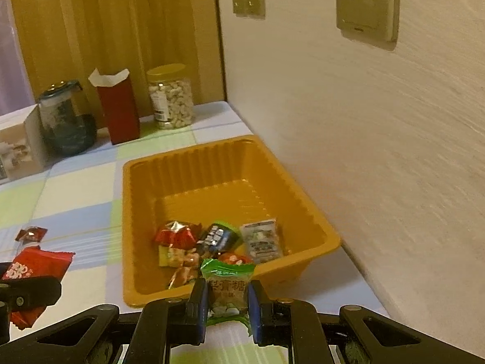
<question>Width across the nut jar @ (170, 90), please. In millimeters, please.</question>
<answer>91 millimeters</answer>
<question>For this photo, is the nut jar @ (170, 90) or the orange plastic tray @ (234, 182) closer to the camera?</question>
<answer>the orange plastic tray</answer>
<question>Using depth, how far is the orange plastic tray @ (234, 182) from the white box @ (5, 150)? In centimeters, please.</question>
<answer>52.2 centimeters</answer>
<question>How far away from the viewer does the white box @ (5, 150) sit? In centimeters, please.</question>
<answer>55.8 centimeters</answer>
